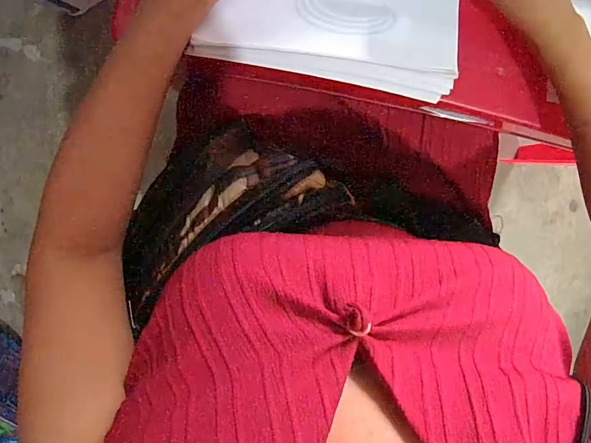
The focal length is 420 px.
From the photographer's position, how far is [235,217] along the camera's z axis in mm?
295

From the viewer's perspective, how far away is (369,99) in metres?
0.366

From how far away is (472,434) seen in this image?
0.145m

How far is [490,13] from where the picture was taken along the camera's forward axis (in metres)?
0.290

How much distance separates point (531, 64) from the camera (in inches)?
11.67

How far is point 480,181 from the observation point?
1.288 feet

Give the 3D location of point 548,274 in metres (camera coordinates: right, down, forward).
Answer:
(0.627, 0.136, 0.894)

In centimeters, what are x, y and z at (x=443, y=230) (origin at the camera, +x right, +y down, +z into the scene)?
(14.7, 1.0, 39.5)

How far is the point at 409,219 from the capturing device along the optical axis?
15.14 inches

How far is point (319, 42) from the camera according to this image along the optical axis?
27.8 centimetres

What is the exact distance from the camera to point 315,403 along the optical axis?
0.523ft

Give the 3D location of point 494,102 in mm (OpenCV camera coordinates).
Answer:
(169, -105, 319)
